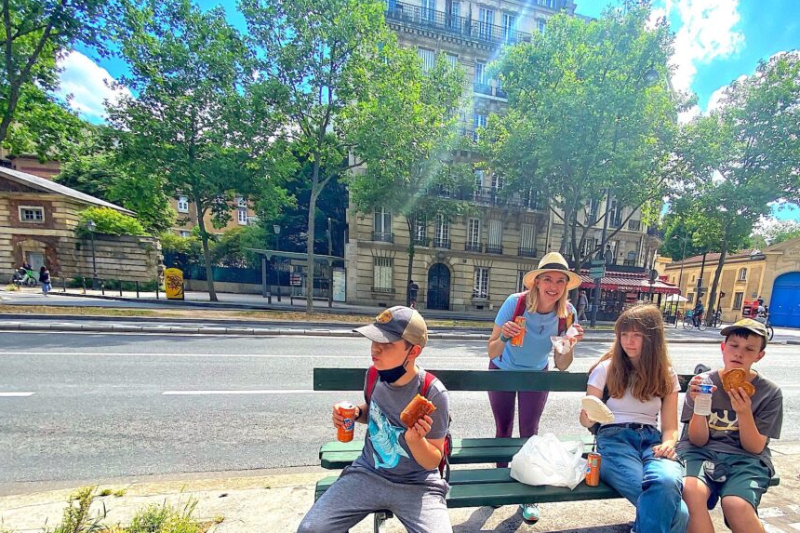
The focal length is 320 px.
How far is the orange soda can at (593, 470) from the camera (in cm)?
211.3
